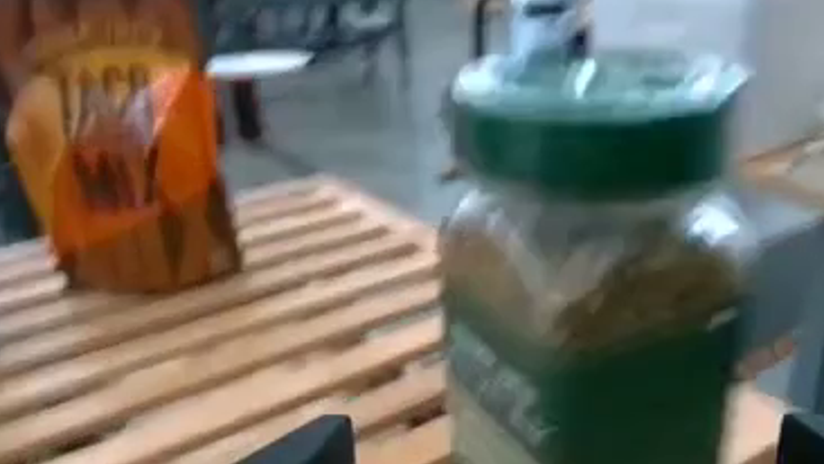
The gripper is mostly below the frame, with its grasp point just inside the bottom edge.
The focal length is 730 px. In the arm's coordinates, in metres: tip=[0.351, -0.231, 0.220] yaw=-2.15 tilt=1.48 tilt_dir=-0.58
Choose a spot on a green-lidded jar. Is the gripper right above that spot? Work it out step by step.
Green-lidded jar: at (588, 357)
Where the gripper would land: (572, 456)
Error right in the image: about 0.002 m
Error up in the image: about 0.004 m
Image right, in the arm's axes = (cos(yaw), sin(yaw)) = (cos(-2.15), sin(-2.15)) = (-0.547, -0.837)
Image up, in the arm's axes = (-sin(yaw), cos(yaw)) = (0.837, -0.547)
Move = error right * image right + error up * image up = 0.002 * (-0.547, -0.837) + 0.004 * (0.837, -0.547) = (0.002, -0.004) m
Target = tip + move = (0.351, -0.231) + (0.002, -0.004) = (0.353, -0.235) m
Length of the move = sqrt(0.002^2 + (-0.004)^2) = 0.004 m
Lined up (within 0.02 m)? 0.004 < 0.02, so yes
